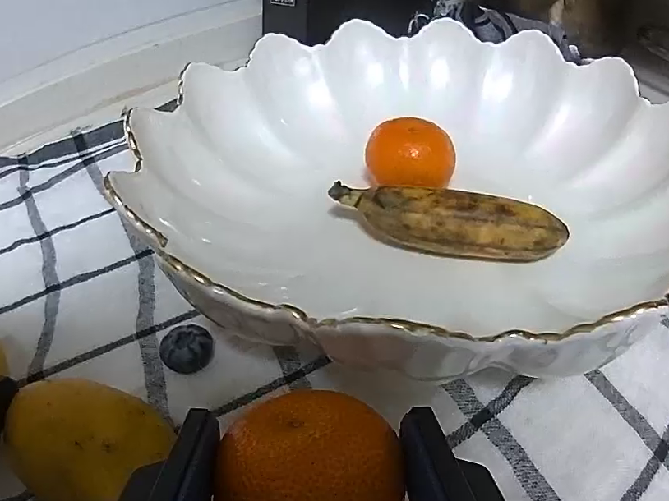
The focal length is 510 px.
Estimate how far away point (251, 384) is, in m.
0.194
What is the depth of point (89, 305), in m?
0.238
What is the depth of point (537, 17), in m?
0.415
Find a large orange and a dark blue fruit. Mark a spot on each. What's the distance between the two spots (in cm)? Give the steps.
Large orange: pixel (307, 473), depth: about 9.9 cm
Dark blue fruit: pixel (188, 347), depth: about 19.6 cm
Gap in the image plane: about 4.9 cm
Depth gap = 19.6 - 9.9 = 9.7 cm
Total distance = sqrt(gap in the image plane^2 + depth gap^2) = sqrt(4.9^2 + 9.7^2) = 10.9 cm
